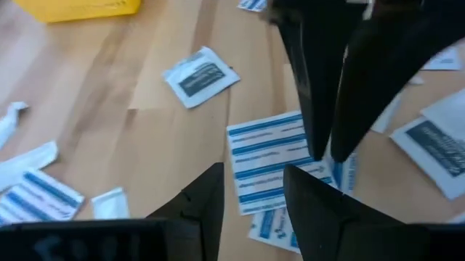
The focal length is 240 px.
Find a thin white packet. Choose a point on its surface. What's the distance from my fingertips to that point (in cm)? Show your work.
Where the fingertips would meet: pixel (256, 173), depth ~ 11.0 cm
Thin white packet: pixel (110, 202), depth ~ 15.6 cm
Forward = object depth - fingertip depth = 15.6 - 11.0 = 4.6 cm
Right of the fingertips ~ -9.3 cm
Down from the fingertips ~ 2.8 cm
Distance = sqrt(forward**2 + right**2 + down**2) = sqrt(4.6**2 + (-9.3)**2 + 2.8**2) = 10.7 cm
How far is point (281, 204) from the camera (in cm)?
14.1
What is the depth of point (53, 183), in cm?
16.7
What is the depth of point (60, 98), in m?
0.21
